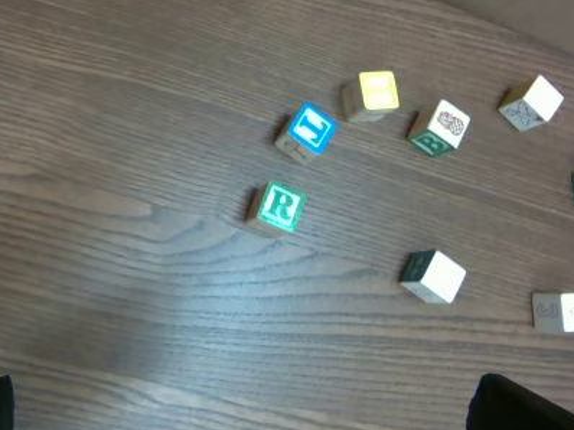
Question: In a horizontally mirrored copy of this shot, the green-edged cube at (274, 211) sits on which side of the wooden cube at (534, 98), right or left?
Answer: right

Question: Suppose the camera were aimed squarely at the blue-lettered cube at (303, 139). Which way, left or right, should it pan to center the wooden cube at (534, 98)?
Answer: right

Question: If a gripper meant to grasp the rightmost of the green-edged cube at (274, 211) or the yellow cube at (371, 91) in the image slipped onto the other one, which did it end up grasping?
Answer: the green-edged cube

